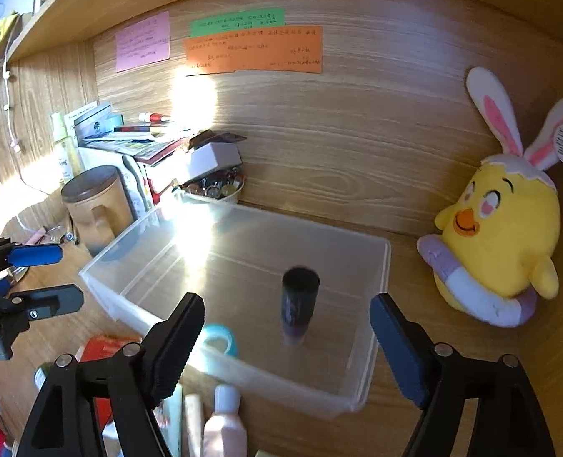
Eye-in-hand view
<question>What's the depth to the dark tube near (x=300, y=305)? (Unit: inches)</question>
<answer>6.8 inches</answer>
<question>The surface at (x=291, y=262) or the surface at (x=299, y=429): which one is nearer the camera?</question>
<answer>the surface at (x=299, y=429)</answer>
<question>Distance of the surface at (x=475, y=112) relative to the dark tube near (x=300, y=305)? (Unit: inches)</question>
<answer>11.9 inches</answer>
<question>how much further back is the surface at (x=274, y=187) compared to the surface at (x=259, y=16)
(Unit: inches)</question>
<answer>5.7 inches</answer>
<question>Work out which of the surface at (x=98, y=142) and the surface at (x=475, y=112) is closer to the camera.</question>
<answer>the surface at (x=475, y=112)</answer>
